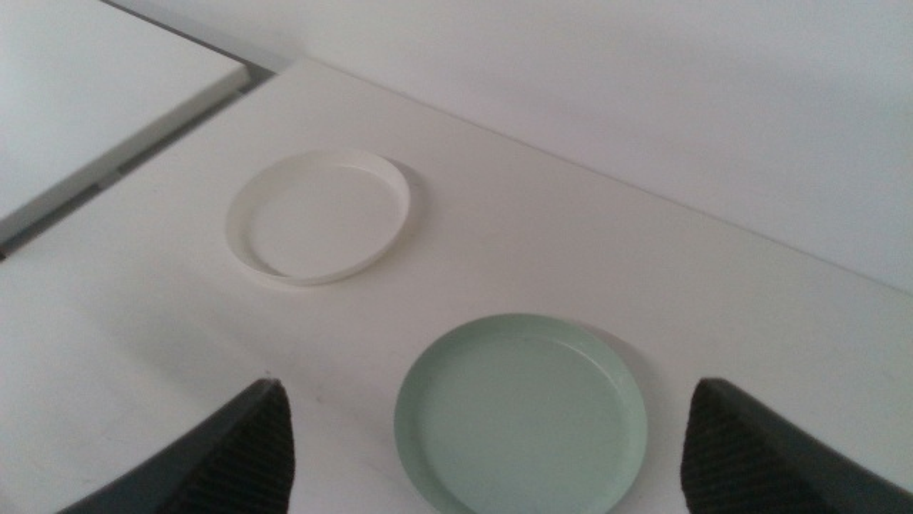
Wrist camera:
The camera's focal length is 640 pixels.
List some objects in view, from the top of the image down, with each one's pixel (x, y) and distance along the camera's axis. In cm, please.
1. white plate: [320, 216]; 65.6 cm
2. green plate: [504, 413]; 49.9 cm

